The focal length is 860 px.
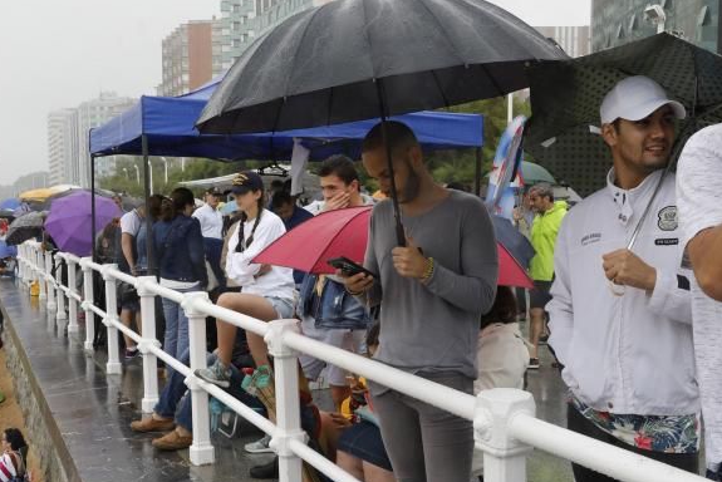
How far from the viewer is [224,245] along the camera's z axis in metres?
7.77

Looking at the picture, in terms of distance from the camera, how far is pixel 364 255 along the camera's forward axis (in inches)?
132

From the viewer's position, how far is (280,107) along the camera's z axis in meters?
3.43

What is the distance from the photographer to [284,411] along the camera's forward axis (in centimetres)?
354

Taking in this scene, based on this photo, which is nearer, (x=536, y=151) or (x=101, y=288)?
(x=536, y=151)

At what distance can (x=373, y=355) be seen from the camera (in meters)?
3.13

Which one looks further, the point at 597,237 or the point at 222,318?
the point at 222,318

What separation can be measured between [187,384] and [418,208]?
258cm

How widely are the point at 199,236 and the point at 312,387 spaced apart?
1.67m

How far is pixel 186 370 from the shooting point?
4990 mm

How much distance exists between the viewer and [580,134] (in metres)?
2.75

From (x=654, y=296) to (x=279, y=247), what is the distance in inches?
73.7

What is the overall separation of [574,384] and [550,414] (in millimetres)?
3921

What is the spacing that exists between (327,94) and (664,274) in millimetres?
1698

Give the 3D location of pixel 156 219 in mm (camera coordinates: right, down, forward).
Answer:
(-1739, -183, 7351)

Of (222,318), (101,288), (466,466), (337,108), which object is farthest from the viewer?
(101,288)

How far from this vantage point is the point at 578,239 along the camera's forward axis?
8.08ft

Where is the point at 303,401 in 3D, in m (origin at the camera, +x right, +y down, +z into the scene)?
(-0.28, 0.78, 4.16)

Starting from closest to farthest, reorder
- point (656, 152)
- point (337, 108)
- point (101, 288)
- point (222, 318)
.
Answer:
point (656, 152)
point (337, 108)
point (222, 318)
point (101, 288)

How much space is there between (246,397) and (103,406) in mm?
1853

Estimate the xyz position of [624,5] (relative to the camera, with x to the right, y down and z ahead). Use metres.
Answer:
(19.67, -17.51, 65.73)

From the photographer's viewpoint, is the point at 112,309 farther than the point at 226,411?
Yes

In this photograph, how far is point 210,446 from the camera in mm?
4905
